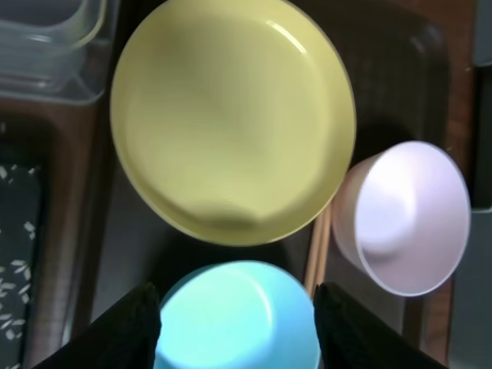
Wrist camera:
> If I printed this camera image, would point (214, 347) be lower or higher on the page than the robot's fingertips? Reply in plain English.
Point (214, 347) is lower in the camera image.
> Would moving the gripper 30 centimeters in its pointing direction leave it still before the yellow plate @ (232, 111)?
nope
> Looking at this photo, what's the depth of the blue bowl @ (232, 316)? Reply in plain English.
The blue bowl sits 26.0 centimeters from the camera.
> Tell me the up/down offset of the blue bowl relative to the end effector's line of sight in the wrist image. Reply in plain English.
From the hand camera's perspective, the blue bowl is offset from the gripper centerline by 13.6 centimeters down.
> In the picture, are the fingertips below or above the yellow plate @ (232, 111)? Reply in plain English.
In the picture, the fingertips are below the yellow plate @ (232, 111).
